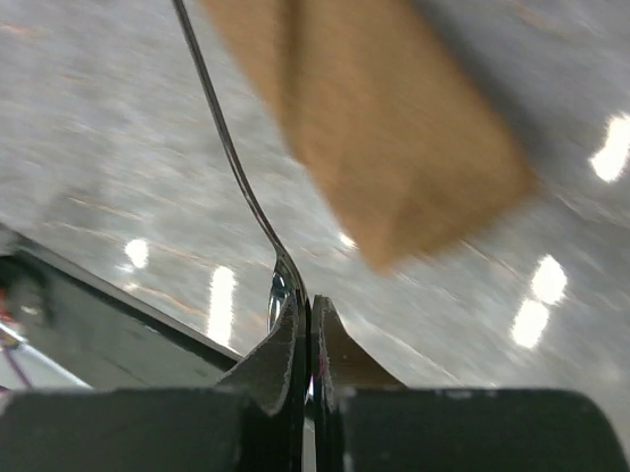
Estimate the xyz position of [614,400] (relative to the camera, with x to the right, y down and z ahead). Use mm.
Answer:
(142, 78, 207)

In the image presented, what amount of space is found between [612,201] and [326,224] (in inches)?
5.29

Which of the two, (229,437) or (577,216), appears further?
(577,216)

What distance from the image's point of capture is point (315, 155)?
0.716 feet

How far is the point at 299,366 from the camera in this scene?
0.089 meters

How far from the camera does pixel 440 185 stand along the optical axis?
187 millimetres

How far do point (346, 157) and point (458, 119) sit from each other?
55 millimetres

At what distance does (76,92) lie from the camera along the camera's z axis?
31.0cm

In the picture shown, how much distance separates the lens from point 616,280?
18.9 centimetres

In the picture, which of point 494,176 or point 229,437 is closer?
point 229,437

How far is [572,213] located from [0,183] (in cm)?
44.9

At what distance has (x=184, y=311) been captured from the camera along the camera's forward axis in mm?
336

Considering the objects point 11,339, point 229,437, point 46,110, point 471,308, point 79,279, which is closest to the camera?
point 229,437

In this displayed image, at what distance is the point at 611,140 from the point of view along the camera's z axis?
0.569 ft

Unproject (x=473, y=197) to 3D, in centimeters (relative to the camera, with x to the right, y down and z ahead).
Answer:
(6.4, -1.6, 18.0)

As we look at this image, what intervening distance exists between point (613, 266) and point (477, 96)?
9.5 centimetres

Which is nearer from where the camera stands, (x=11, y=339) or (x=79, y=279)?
(x=79, y=279)

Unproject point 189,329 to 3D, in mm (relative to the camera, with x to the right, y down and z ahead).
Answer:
(-98, 73, 347)

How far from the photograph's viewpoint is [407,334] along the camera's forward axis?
24.9 centimetres

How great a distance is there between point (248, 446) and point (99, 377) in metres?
0.455

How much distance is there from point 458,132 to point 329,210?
0.291ft

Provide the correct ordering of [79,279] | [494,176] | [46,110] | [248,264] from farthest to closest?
[79,279] > [46,110] > [248,264] > [494,176]

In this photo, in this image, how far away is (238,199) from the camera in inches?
10.77
